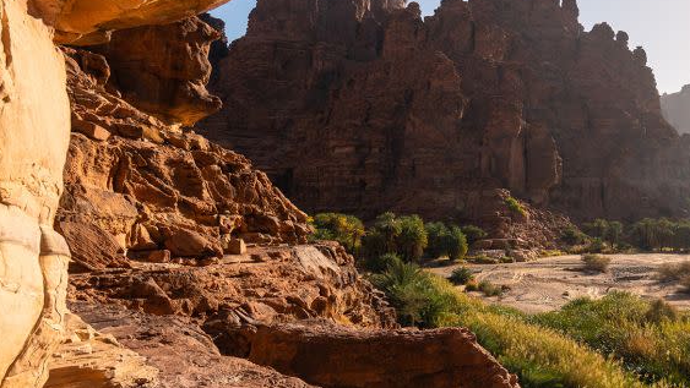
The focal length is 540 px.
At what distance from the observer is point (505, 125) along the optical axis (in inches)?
2094

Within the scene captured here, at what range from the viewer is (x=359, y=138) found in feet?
176

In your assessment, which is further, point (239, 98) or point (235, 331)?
point (239, 98)

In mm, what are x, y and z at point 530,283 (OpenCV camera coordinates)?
(9855, 4743, 27809)

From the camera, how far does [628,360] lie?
12.2 m

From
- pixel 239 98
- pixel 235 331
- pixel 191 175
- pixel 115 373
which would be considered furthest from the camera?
pixel 239 98

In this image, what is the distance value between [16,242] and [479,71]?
6152 centimetres

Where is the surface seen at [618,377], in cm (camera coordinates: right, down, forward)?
(473, 317, 889)

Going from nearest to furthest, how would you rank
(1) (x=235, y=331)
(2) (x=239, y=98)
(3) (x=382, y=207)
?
(1) (x=235, y=331) < (3) (x=382, y=207) < (2) (x=239, y=98)

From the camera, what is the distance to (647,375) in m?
10.8

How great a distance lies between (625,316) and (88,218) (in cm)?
1556

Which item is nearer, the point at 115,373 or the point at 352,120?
the point at 115,373

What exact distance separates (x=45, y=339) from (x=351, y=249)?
26.8 m

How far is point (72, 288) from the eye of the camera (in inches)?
229

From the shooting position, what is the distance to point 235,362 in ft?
14.4

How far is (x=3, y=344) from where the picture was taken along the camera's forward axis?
2373 millimetres

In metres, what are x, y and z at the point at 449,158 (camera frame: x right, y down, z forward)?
(10.32, -3.45, 52.38)

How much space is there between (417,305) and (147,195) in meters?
9.14

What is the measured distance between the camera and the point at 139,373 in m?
3.53

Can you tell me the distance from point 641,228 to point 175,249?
5117 cm

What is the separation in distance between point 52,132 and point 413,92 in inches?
2132

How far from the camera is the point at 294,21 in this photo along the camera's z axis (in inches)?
2545

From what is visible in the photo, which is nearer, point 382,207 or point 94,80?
point 94,80
